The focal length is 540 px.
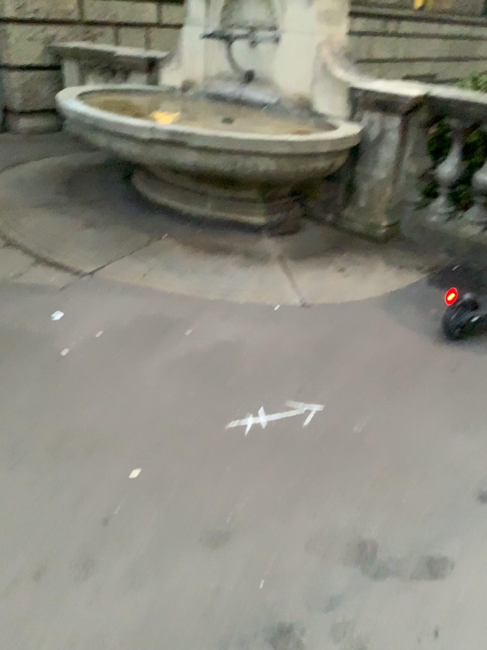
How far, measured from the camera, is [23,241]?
3.88m

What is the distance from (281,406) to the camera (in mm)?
2322

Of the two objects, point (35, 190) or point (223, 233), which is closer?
point (223, 233)

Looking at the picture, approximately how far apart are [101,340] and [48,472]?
0.94m

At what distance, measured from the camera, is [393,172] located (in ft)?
13.1

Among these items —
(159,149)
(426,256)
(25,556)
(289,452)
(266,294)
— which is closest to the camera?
(25,556)

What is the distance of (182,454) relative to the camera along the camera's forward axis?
79.1 inches

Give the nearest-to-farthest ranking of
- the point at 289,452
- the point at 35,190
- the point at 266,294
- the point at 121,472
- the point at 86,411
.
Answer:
the point at 121,472 → the point at 289,452 → the point at 86,411 → the point at 266,294 → the point at 35,190

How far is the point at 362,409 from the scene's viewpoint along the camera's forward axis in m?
2.35

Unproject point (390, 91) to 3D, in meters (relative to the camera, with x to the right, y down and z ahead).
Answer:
(0.99, -1.52, 3.59)

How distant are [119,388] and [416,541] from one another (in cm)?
134

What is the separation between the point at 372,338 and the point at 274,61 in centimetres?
259

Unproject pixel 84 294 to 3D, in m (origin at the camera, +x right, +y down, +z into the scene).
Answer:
(-0.94, -0.14, 3.17)

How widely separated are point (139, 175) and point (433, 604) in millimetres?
3998

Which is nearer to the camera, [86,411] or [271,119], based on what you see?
[86,411]

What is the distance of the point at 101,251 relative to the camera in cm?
377

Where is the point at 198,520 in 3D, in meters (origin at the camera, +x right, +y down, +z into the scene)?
(-0.15, 0.66, 1.74)

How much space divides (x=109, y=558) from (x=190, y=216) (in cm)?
328

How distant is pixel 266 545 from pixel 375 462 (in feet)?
1.98

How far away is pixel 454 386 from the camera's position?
255 cm

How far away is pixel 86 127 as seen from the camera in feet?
12.9

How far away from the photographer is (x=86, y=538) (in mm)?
1646

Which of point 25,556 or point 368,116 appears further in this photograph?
point 368,116
